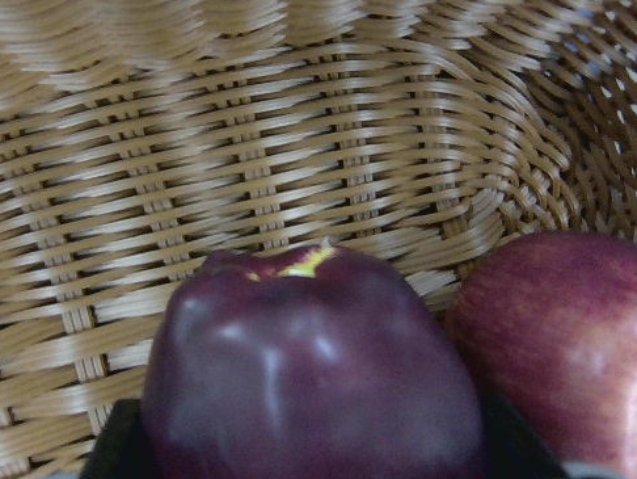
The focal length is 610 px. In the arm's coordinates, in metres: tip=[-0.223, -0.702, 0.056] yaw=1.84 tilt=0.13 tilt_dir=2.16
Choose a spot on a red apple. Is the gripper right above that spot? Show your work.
Red apple: at (562, 322)
Where the gripper would land: (305, 416)
Error right in the picture ≈ 0.061 m
Error up in the picture ≈ 0.027 m
Picture right, in the arm's axes = (cos(yaw), sin(yaw)) = (cos(1.84), sin(1.84)) = (-0.266, 0.964)
Picture up, in the arm's axes = (-sin(yaw), cos(yaw)) = (-0.964, -0.266)
Move = error right × picture right + error up × picture up = 0.061 × (-0.266, 0.964) + 0.027 × (-0.964, -0.266) = (-0.042, 0.052) m
New position = tip + move = (-0.223, -0.702) + (-0.042, 0.052) = (-0.265, -0.650) m
Distance to move = √((-0.042)² + 0.052²) = 0.067 m
Lined up (within 0.02 m)? 0.067 ≥ 0.02, so no
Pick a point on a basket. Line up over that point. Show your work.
Basket: at (105, 84)
Where the gripper would land: (305, 416)
Error right in the picture ≈ -0.051 m
Error up in the picture ≈ 0.091 m
Picture right, in the arm's axes = (cos(yaw), sin(yaw)) = (cos(1.84), sin(1.84)) = (-0.266, 0.964)
Picture up, in the arm's axes = (-sin(yaw), cos(yaw)) = (-0.964, -0.266)
Move = error right × picture right + error up × picture up = -0.051 × (-0.266, 0.964) + 0.091 × (-0.964, -0.266) = (-0.074, -0.073) m
New position = tip + move = (-0.223, -0.702) + (-0.074, -0.073) = (-0.297, -0.775) m
Distance to move = √((-0.074)² + (-0.073)²) = 0.104 m
Already lined up (within 0.02 m)? 0.104 ≥ 0.02, so no
